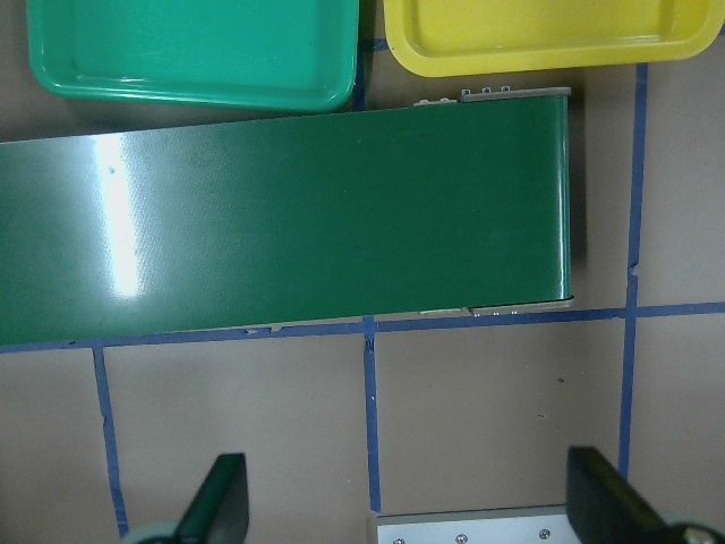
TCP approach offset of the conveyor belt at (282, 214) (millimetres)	233
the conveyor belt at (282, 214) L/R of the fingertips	left
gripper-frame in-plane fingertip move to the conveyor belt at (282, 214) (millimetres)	72 to the left / 74 up
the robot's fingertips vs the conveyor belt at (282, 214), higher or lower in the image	lower
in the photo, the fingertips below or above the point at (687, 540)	above
